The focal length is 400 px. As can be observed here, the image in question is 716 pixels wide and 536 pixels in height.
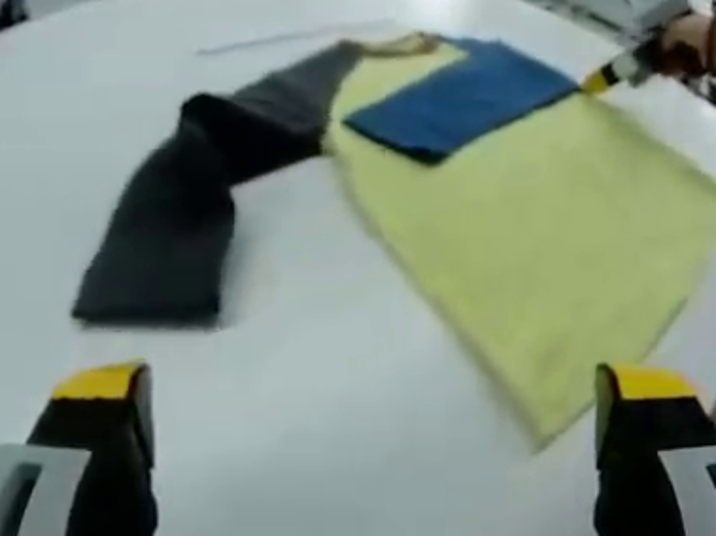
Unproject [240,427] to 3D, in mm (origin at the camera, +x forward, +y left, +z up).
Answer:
(163, 51, -72)

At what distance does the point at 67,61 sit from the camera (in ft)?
1.33

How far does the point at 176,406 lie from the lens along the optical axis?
165 millimetres

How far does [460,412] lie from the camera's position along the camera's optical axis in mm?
173

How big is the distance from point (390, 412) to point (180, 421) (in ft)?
0.31

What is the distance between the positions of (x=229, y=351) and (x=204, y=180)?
105mm

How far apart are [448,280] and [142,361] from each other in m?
0.17

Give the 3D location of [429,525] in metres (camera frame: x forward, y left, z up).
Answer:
(0.140, -0.028, -0.108)

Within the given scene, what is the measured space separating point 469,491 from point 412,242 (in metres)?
0.14

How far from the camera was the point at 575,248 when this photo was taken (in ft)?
0.78

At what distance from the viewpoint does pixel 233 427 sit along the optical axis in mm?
163

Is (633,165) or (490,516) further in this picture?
(633,165)

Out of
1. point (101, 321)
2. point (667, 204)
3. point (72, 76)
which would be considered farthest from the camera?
point (72, 76)

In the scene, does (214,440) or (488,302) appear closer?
(214,440)

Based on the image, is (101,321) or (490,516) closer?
(490,516)

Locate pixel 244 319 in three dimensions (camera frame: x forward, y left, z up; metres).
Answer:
(0.197, 0.057, -0.027)

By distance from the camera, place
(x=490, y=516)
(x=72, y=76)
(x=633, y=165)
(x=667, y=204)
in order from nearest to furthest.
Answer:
(x=490, y=516), (x=667, y=204), (x=633, y=165), (x=72, y=76)

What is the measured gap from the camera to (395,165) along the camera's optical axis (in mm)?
278

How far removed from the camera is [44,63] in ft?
1.34

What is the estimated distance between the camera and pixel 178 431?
158 millimetres

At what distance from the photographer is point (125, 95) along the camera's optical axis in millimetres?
337

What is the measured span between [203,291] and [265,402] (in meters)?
0.07

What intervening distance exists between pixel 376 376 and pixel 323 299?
0.05m
